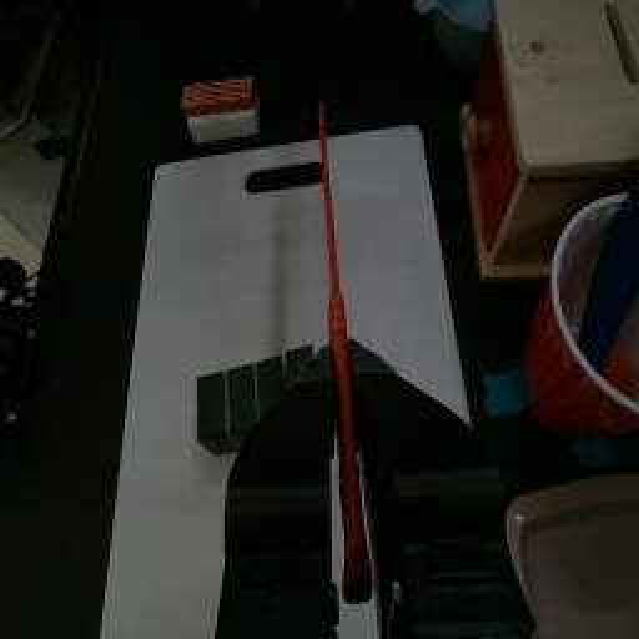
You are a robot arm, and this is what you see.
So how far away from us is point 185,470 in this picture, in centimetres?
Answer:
Roughly 30.2 cm.
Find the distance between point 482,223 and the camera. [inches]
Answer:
It's roughly 13.4 in from the lens.
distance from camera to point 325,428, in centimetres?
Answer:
It's 8.8 cm away.
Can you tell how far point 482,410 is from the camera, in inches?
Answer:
Around 11.7 in.
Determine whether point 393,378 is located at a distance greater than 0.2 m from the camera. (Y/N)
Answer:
N
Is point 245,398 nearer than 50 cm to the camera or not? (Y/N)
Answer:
Y
